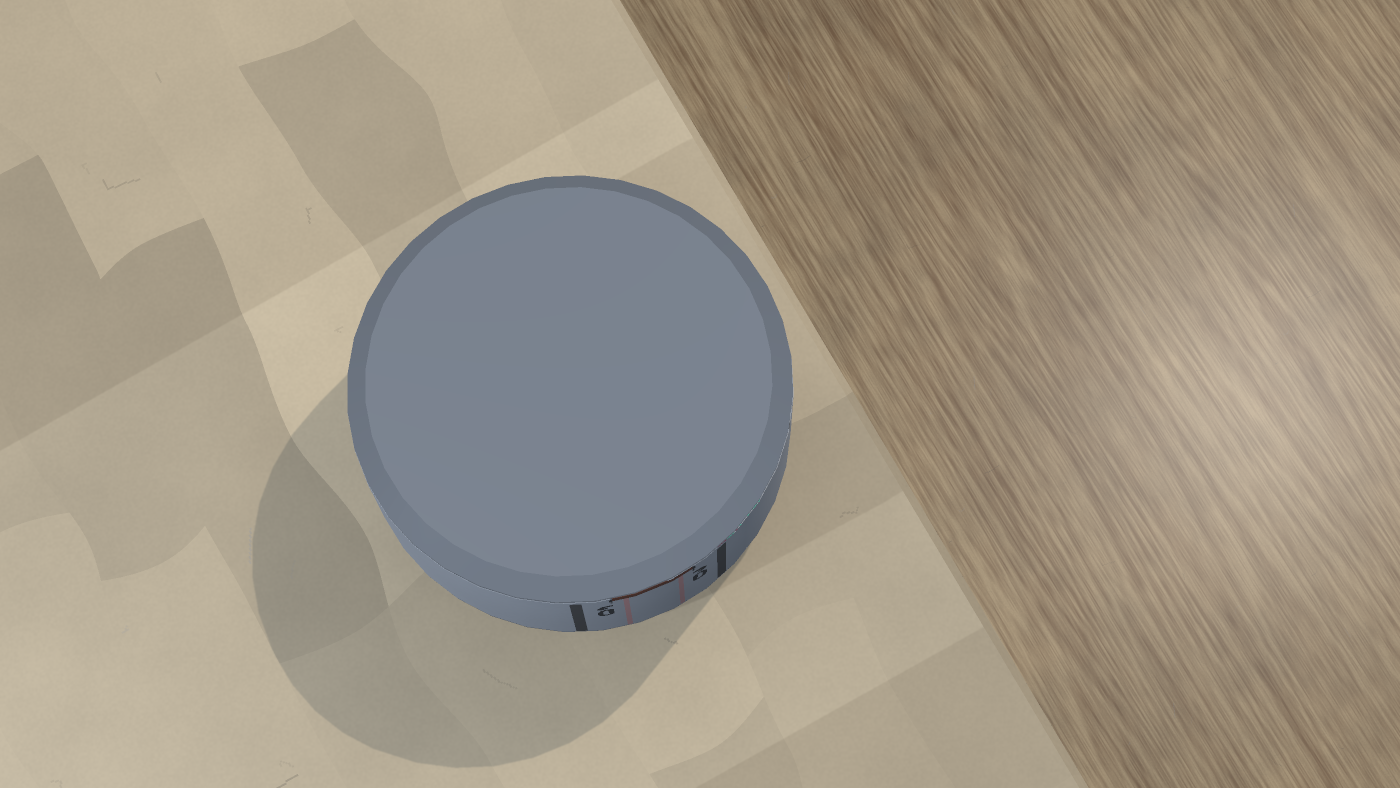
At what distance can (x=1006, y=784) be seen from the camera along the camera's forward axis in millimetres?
512

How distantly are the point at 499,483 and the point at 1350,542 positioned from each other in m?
0.96

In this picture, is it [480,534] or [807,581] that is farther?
[807,581]

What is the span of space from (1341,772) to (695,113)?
489mm

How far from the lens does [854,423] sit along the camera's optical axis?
0.53 m

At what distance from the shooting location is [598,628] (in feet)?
1.69

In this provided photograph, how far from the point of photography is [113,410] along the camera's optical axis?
1.759ft

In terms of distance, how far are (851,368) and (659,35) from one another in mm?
220

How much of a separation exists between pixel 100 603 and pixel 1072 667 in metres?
0.90

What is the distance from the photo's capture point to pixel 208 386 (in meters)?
0.54

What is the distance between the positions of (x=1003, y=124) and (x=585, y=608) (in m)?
0.99

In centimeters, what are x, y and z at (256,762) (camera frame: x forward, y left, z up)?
(51.5, 8.6, -7.2)

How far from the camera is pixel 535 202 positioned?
0.51 m

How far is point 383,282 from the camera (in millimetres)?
509

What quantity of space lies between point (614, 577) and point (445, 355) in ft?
0.18

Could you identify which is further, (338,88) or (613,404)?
(338,88)

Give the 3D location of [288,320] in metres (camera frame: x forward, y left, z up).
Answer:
(0.541, 0.084, 0.015)

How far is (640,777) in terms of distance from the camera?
0.51 m

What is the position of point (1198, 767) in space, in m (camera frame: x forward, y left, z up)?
(1.348, -0.253, -0.190)

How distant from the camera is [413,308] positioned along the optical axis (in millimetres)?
505
